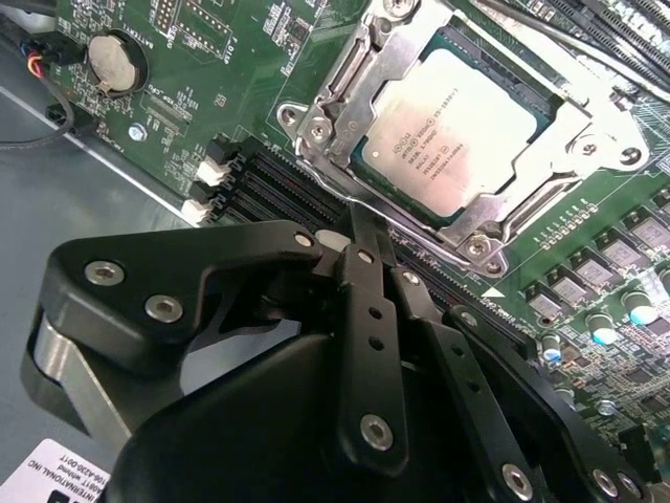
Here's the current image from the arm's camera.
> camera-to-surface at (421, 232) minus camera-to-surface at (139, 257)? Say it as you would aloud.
Eight centimetres.
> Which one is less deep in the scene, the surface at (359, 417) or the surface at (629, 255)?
The surface at (359, 417).
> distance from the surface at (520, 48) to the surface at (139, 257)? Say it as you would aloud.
Eleven centimetres.
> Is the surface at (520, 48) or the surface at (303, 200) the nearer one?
The surface at (520, 48).
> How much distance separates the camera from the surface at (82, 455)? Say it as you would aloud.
Eleven centimetres.
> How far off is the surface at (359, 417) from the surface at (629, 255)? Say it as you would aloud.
Twelve centimetres.
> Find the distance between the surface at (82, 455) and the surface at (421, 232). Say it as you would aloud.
Thirteen centimetres.
